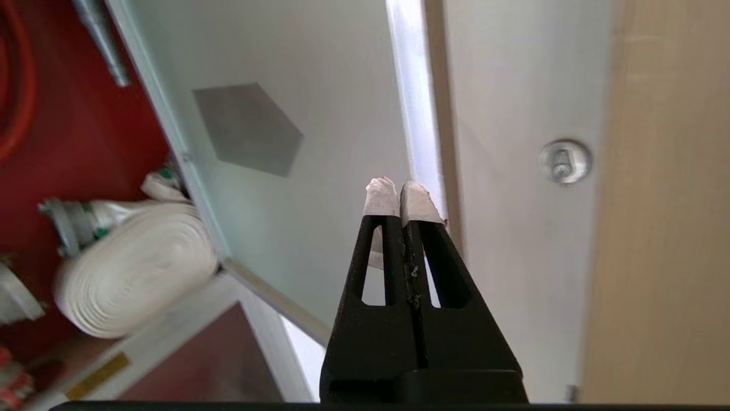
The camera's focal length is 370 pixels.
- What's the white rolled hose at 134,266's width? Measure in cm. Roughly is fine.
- 18 cm
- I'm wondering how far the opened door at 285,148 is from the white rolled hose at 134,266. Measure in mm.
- 441 mm
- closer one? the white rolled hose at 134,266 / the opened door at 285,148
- the opened door
